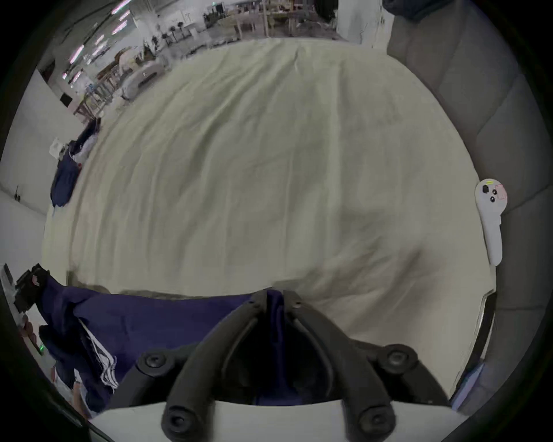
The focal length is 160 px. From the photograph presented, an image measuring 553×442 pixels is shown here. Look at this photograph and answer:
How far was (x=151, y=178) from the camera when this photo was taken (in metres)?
0.169

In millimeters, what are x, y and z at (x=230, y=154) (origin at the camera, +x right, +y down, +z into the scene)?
(-50, -73, 163)

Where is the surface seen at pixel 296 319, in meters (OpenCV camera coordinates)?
(0.010, 0.049, 0.072)

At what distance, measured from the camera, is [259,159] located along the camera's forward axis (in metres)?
0.158

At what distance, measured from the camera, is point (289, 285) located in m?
0.124

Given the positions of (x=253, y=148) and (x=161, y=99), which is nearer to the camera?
(x=253, y=148)

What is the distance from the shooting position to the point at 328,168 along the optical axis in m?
0.148

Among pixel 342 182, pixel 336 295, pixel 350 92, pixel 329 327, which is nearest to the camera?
pixel 329 327

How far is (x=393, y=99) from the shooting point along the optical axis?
0.177 meters

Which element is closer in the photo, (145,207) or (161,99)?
(145,207)

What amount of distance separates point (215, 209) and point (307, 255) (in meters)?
0.093

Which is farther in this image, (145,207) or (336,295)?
(145,207)

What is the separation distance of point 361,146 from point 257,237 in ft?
0.482

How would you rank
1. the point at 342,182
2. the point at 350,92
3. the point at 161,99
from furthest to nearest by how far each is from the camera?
the point at 161,99 → the point at 350,92 → the point at 342,182

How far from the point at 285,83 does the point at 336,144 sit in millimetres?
146

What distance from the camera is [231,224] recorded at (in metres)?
0.143

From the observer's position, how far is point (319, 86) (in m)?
0.189

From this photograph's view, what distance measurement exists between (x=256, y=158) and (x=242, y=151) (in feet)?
0.063

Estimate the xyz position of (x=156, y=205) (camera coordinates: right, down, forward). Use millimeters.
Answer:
(-139, -19, 157)

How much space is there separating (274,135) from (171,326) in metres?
0.228

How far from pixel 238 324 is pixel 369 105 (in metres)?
0.285

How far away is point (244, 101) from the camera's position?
189 millimetres

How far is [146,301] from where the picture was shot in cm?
12.6
